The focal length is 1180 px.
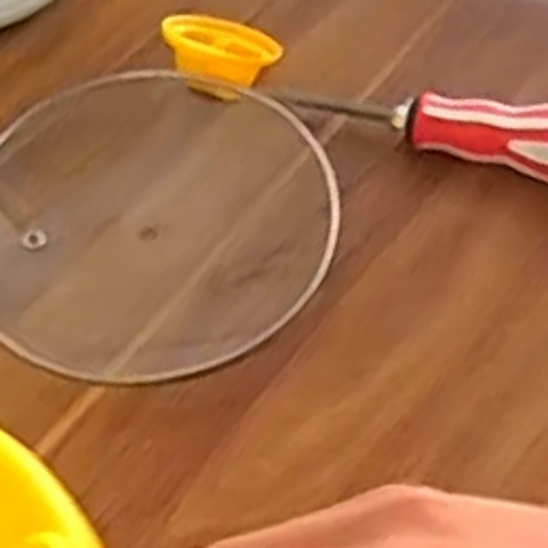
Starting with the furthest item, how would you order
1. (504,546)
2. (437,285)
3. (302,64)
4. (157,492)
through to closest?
(302,64), (437,285), (157,492), (504,546)

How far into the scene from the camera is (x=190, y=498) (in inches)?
17.84

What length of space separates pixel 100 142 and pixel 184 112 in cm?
4.1

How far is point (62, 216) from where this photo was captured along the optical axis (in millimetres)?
512

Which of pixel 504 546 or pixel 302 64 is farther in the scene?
pixel 302 64

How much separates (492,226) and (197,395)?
0.149m

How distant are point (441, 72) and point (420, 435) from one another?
192mm

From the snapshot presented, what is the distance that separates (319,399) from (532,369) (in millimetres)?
86

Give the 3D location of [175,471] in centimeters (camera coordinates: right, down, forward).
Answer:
(-3.8, 7.6, 45.4)

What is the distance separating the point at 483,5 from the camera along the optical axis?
1.887ft

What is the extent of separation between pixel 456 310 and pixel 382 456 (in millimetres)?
71

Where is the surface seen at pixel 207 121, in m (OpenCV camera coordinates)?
(-0.030, -0.070, 0.537)

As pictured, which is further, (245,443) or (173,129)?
(173,129)

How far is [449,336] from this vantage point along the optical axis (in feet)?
1.598

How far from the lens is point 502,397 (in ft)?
1.548

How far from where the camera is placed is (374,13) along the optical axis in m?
0.587

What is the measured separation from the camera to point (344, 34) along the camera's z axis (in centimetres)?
58.7

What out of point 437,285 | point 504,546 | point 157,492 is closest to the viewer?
point 504,546

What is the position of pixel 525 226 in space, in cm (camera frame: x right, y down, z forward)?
(10.6, -2.0, 50.9)

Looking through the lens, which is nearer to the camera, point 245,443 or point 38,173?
point 245,443

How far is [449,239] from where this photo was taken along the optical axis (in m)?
0.513

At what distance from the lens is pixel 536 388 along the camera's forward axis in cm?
47.4

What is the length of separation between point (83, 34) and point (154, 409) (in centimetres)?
23.2
